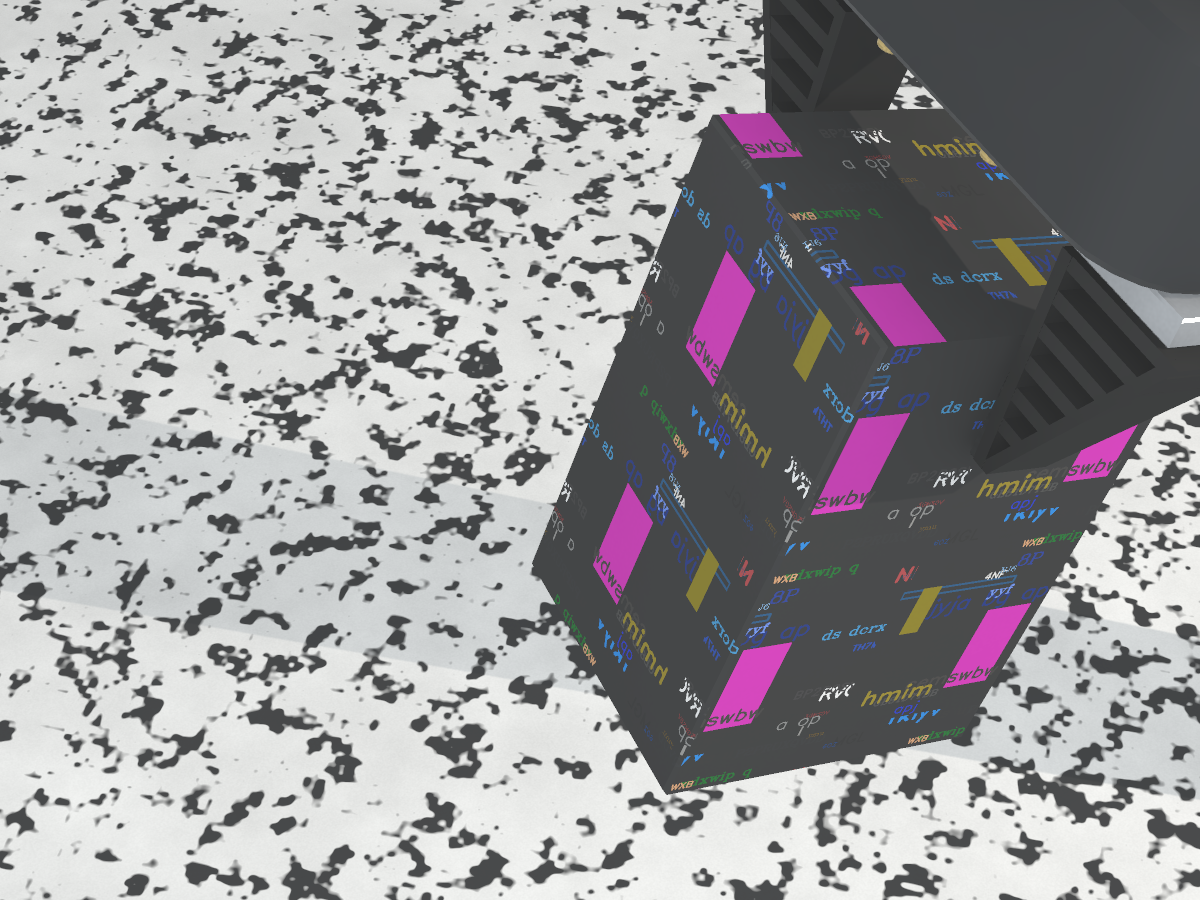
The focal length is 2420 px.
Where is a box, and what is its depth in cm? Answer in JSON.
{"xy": [817, 453], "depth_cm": 42.1}
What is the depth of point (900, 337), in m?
0.41
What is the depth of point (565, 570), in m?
0.50
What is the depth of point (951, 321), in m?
0.41
